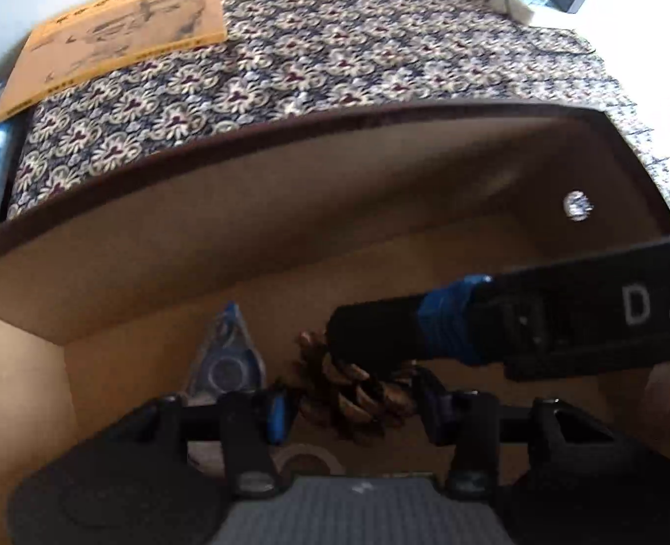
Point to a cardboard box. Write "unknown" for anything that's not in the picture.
column 305, row 214
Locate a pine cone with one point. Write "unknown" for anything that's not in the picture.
column 349, row 391
